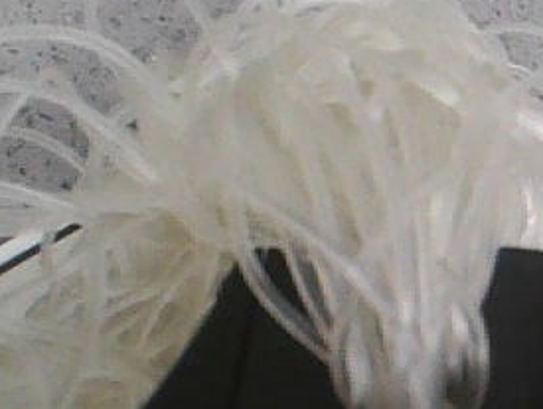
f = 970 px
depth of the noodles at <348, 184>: 4 in.
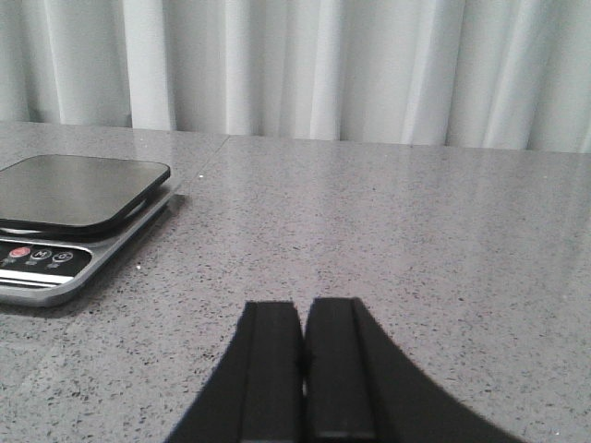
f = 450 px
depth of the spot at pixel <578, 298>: 12 in.
